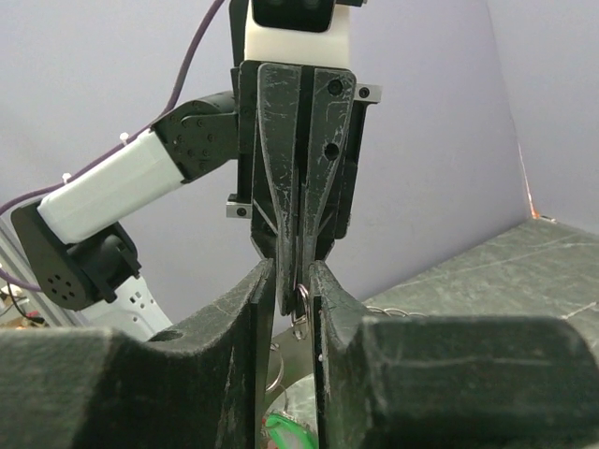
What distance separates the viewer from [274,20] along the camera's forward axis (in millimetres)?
191

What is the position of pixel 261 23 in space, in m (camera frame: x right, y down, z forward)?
(-0.024, -0.105, 0.193)

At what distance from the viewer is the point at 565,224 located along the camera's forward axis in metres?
0.811

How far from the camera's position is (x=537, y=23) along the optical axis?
25.65 inches

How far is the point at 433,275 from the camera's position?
803mm

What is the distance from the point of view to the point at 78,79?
0.630 metres

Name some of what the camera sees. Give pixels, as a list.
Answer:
- small ring (301, 297)

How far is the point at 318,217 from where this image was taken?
172mm

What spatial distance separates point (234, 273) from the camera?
2.571ft

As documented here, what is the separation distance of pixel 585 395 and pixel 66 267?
0.459m

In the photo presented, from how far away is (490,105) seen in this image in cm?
79.3

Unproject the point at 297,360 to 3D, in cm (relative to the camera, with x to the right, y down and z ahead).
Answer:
(-1.8, 27.4, 72.5)

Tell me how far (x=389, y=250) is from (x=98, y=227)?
61.4 cm

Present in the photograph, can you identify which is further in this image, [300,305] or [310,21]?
[310,21]

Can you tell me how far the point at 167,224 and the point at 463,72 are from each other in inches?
26.89

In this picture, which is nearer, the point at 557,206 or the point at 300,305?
the point at 300,305

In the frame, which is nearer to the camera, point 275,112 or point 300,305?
point 300,305

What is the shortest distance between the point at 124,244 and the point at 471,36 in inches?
29.57
